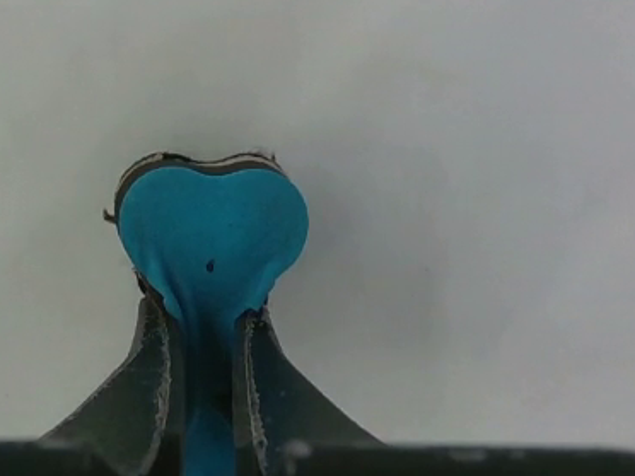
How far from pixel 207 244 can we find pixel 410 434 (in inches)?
5.36

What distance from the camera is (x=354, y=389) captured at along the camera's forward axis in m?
0.226

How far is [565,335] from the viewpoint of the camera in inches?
9.15

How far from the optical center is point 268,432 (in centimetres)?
8.0

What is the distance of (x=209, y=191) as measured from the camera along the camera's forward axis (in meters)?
0.123

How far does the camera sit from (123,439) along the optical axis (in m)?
0.075

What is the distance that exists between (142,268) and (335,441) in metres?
0.059

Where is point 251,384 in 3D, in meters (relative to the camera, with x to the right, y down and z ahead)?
(-0.010, 0.021, 0.097)

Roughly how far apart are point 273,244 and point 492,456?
94 mm

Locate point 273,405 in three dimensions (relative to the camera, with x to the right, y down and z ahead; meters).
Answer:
(-0.006, 0.022, 0.090)

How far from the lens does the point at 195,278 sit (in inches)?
4.89

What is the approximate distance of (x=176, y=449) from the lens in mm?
75

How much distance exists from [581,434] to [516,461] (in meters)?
0.224

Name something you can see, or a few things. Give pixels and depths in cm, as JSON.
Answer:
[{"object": "blue eraser", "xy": [210, 232], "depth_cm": 12.4}]

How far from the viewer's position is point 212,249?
0.408 feet
